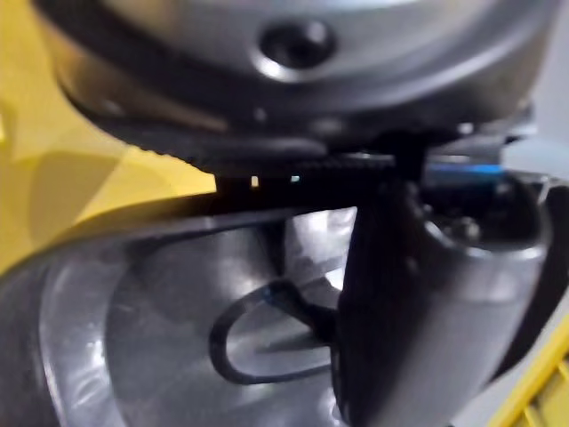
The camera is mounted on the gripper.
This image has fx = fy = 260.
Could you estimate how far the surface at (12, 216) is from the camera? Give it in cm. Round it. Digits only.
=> 12
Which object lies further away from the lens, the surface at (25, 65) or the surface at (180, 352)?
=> surface at (25, 65)
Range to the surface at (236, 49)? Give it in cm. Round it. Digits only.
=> 4
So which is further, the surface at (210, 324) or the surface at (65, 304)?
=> surface at (210, 324)
